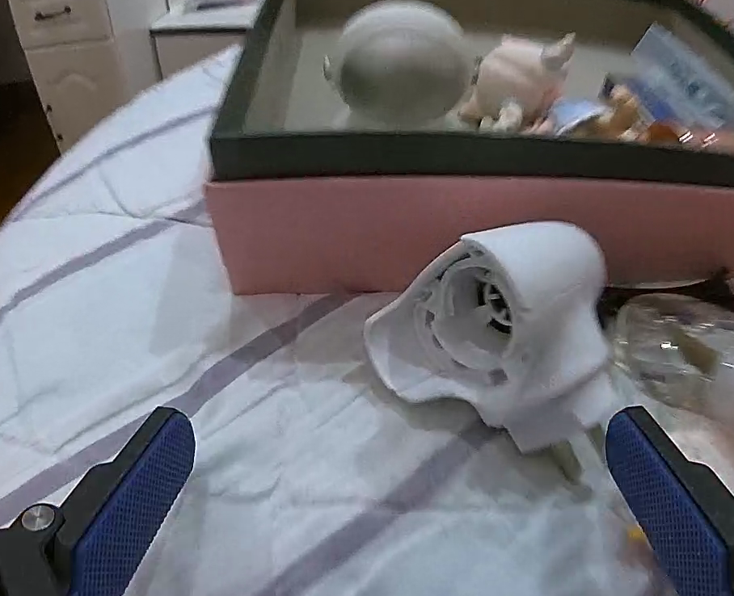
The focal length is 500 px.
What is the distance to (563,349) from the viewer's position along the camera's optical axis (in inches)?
4.27

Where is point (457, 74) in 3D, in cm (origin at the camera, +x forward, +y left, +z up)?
(15.0, -2.9, 7.3)

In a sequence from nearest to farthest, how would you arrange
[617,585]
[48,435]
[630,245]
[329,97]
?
[617,585]
[48,435]
[630,245]
[329,97]

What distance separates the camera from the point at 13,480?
4.36 inches

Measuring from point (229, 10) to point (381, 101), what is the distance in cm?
111.0

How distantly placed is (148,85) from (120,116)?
1.029 meters

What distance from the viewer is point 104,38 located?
0.869m

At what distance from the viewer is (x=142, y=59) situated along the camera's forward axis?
3.320 feet

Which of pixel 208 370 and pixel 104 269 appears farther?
pixel 104 269

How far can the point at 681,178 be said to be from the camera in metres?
0.127

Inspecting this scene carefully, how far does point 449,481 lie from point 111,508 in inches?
3.23

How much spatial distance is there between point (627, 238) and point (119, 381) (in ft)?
0.541

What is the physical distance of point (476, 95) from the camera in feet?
0.650

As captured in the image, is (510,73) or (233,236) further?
(510,73)

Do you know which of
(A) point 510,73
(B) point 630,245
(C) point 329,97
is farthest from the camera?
(C) point 329,97

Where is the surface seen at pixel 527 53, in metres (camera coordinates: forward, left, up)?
(0.184, -0.067, 0.103)

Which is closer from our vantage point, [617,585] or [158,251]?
[617,585]

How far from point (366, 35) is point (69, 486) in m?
0.160

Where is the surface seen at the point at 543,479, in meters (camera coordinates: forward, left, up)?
(0.121, -0.046, -0.049)

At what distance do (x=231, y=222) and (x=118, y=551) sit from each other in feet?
0.300

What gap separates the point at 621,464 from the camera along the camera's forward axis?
3.79 inches

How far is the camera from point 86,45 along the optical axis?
881mm

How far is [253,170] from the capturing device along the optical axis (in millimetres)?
124
